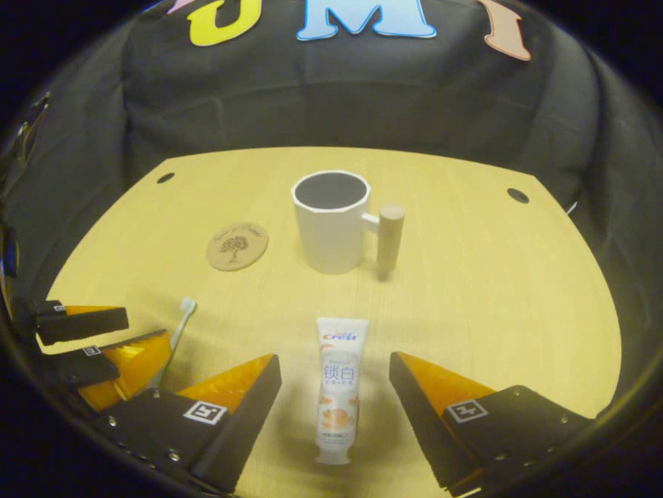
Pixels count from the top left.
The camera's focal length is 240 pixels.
Would the surface at (x=306, y=114) be farther from the viewpoint than the white toothpaste tube at (x=338, y=386)? Answer yes or no. yes
Checking: how far is the white cup at (x=333, y=222) from my camera right now? In centimeters, please. 21.1 centimetres
Guess how far the surface at (x=221, y=235) is from the lens. In centimeters, please. 32.4 centimetres
closer to camera: the surface at (x=246, y=292) or the surface at (x=200, y=175)? the surface at (x=246, y=292)
how far is the white cup at (x=333, y=222) from the white toothpaste tube at (x=338, y=386) in real life
In centimeters, please. 15.3 centimetres
Depth reading at the surface at (x=366, y=355)? In centimeters, please. 19.7 centimetres
What's the straight distance from the surface at (x=365, y=344) over to the surface at (x=246, y=292)? In centimeters, please. 14.3 centimetres
